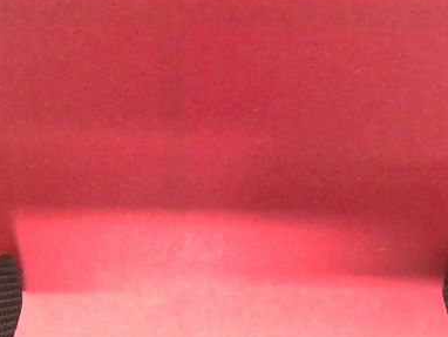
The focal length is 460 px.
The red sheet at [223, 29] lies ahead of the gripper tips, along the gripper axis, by 0.4in.
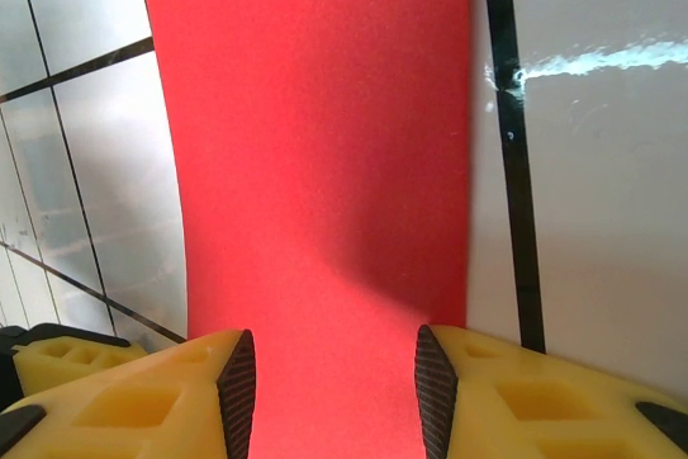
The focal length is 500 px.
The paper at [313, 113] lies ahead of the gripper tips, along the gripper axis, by 1.0in.
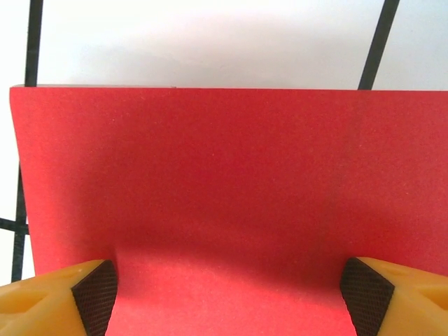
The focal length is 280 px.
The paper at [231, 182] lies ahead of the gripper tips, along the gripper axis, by 0.3in.
